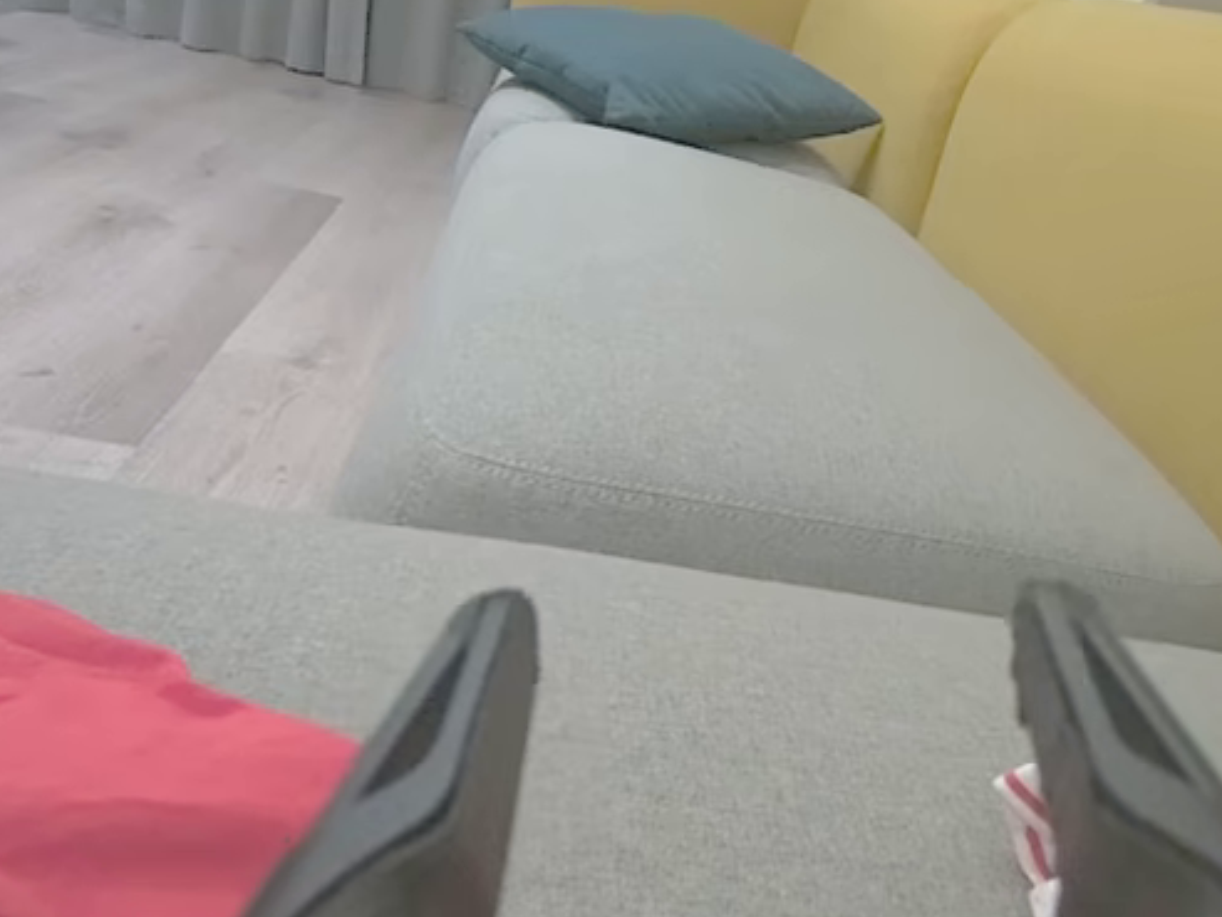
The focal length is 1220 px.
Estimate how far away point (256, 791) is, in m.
0.255
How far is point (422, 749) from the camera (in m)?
0.088
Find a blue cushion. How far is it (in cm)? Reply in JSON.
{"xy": [672, 78], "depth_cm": 166.9}
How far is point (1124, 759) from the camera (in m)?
0.083
